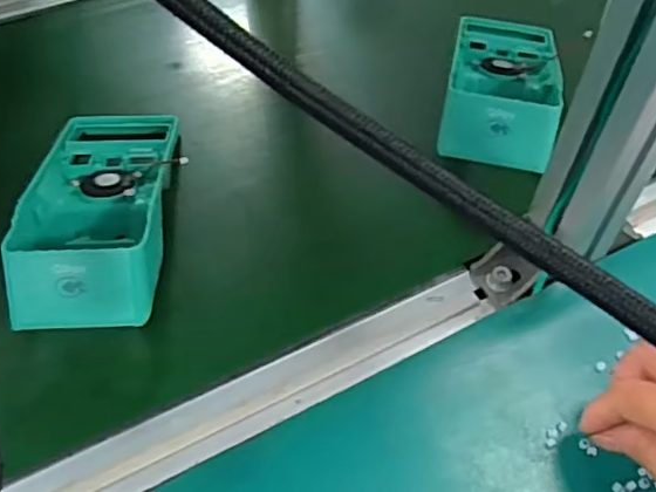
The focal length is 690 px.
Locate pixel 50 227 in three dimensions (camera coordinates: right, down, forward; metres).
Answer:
(-0.174, -0.011, 0.435)

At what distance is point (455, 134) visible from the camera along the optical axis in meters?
0.48

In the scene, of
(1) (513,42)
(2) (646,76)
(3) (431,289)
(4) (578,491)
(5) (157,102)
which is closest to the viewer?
(2) (646,76)

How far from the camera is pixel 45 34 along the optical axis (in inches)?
23.96

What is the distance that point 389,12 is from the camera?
2.213ft

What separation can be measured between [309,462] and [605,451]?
0.16 m

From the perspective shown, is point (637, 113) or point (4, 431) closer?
point (637, 113)

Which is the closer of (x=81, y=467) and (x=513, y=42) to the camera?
(x=81, y=467)

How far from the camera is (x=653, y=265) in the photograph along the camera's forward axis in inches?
17.61

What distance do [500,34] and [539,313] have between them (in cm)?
27.3

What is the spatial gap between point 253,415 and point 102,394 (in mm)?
93

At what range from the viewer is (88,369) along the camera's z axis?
40.7 centimetres

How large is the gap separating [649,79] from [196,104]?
0.46 m

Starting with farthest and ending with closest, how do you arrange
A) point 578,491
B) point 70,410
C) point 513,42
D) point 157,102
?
point 157,102 > point 513,42 > point 70,410 > point 578,491

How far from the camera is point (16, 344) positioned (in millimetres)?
401

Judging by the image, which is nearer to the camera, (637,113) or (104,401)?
(637,113)

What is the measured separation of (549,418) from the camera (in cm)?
38.1

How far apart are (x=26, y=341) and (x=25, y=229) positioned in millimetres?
69

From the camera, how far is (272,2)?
28.38 inches

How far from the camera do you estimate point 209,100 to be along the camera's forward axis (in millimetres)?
681

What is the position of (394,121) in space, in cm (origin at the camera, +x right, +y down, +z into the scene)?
(6.8, -12.8, 70.6)

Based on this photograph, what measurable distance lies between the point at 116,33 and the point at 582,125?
0.47 m

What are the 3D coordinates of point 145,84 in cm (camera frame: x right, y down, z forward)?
(-17.2, -15.3, 65.5)
